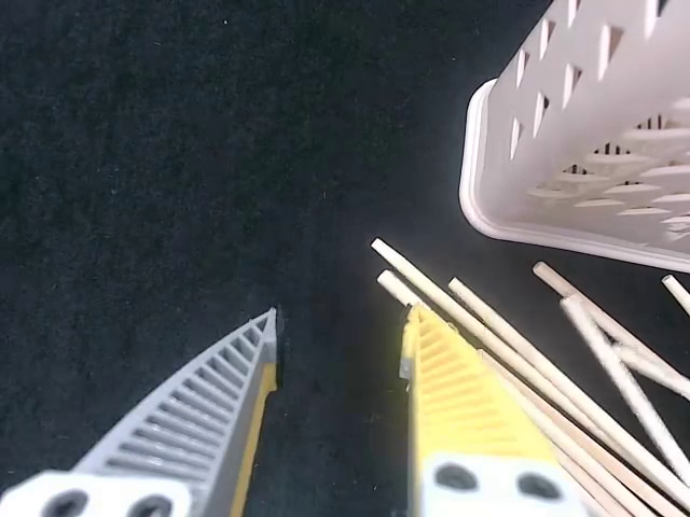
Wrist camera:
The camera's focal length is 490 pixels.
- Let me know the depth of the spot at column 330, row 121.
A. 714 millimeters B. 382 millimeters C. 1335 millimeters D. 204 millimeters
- D. 204 millimeters
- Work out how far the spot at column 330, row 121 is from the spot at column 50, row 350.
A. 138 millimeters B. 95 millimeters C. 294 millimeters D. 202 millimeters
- A. 138 millimeters
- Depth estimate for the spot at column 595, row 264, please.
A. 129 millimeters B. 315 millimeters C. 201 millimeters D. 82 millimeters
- C. 201 millimeters
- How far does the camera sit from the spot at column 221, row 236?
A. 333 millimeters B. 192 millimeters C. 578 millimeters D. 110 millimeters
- B. 192 millimeters
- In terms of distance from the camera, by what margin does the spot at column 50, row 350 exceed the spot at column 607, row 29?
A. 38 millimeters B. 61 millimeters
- B. 61 millimeters
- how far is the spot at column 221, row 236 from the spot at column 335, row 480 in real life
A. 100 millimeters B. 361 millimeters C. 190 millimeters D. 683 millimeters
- A. 100 millimeters
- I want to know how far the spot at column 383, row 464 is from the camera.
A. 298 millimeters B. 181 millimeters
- B. 181 millimeters
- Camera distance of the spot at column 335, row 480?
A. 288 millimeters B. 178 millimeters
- B. 178 millimeters
